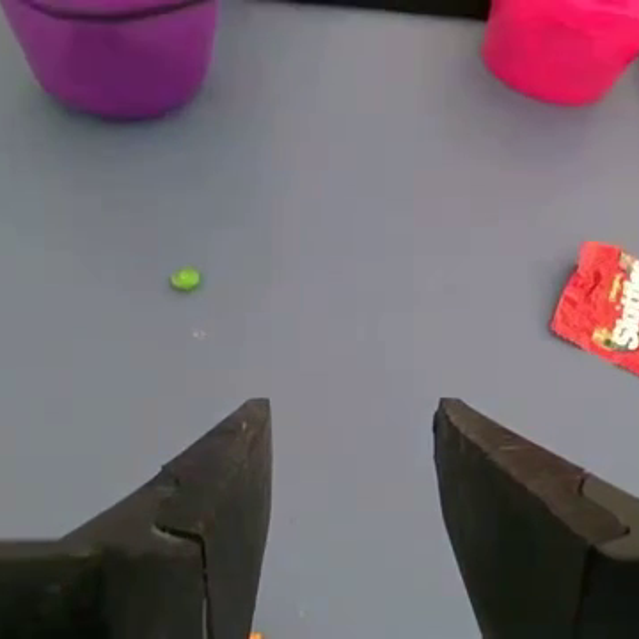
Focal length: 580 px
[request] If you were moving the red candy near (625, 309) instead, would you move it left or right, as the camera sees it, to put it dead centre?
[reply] Left
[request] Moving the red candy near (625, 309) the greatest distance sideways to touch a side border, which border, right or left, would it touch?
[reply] Left
